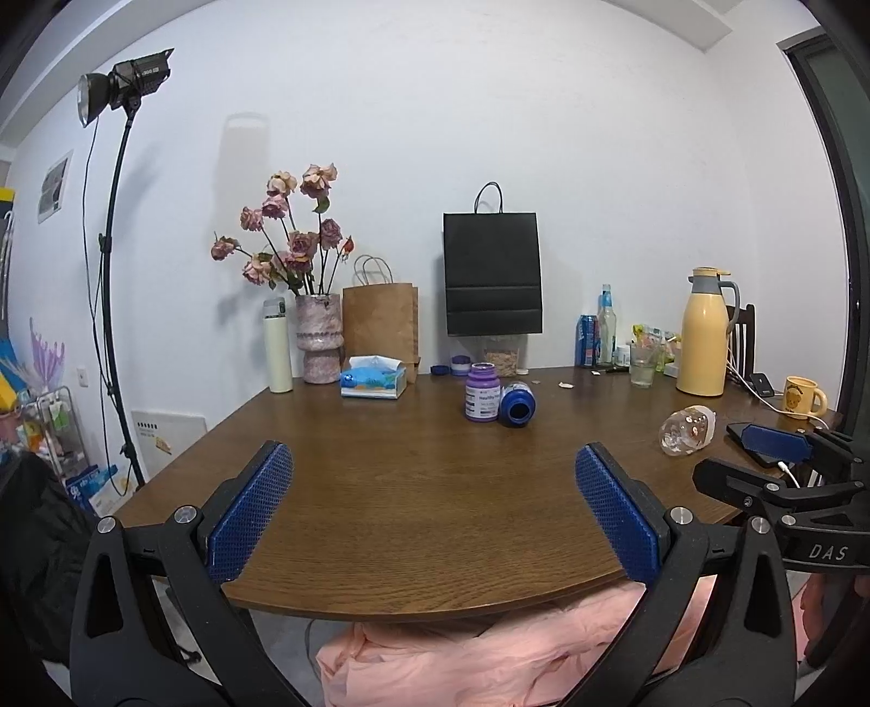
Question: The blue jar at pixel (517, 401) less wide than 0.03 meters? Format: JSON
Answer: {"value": false}

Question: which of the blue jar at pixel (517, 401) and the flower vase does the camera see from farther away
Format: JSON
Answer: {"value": "flower vase"}

